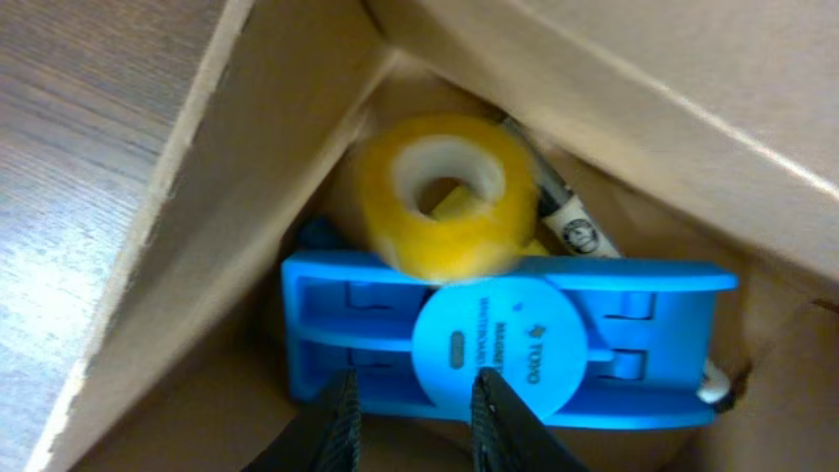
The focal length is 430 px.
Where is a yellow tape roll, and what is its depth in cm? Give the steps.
Pixel: (441, 146)
Opposite edges: (363, 212), (532, 182)
Size in the image = √((532 - 363)² + (212 - 182)²) = 172 px
Real size ≈ 5.3 cm
Distance from the camera = focal length × real size / size in the image = 430 × 5.3 / 172 = 13.2 cm
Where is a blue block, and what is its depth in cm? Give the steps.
Pixel: (586, 327)
Opposite edges: (287, 332), (707, 347)
Size in the image = √((707 - 287)² + (347 - 332)²) = 420 px
Real size ≈ 14.1 cm
Distance from the camera = focal length × real size / size in the image = 430 × 14.1 / 420 = 14.4 cm
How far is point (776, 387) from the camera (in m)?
0.15
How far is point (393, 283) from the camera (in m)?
0.14
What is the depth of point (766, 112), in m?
0.07
